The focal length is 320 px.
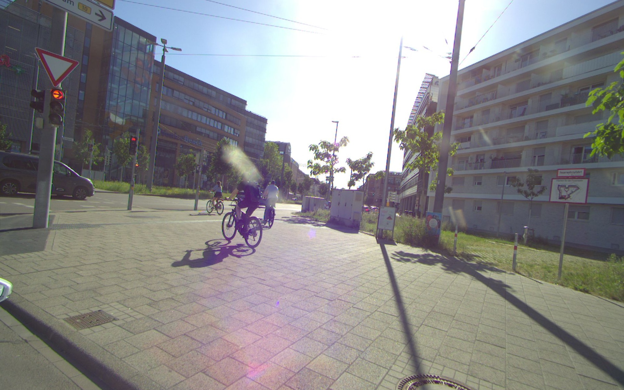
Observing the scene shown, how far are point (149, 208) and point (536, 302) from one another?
17150 millimetres

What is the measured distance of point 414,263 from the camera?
794cm

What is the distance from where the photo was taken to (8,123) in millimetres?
46808

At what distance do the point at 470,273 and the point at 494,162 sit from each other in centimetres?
3623

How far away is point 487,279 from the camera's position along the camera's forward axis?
6.89 m

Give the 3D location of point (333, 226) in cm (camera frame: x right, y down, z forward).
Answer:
(105, 111, 1626)

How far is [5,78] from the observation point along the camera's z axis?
151 feet

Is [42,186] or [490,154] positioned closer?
[42,186]

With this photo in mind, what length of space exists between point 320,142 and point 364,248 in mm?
15426

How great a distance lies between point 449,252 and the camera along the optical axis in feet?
34.4

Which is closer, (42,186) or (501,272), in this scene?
(501,272)

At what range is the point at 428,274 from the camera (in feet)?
22.3

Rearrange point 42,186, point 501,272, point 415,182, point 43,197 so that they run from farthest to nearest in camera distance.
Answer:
point 415,182 > point 43,197 > point 42,186 > point 501,272

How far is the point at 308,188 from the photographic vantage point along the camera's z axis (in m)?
69.7

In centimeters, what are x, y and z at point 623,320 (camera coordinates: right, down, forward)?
(483, 175, 499)

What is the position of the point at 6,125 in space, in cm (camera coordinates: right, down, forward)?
(-3918, -955, 4087)

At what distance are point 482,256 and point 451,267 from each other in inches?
148

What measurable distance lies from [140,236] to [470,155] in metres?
43.7

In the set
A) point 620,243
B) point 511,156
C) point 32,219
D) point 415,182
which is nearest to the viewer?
point 32,219

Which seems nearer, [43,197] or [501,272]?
[501,272]

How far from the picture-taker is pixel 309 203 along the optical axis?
26.7m

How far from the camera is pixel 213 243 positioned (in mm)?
7883

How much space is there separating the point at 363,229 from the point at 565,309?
10.6 m
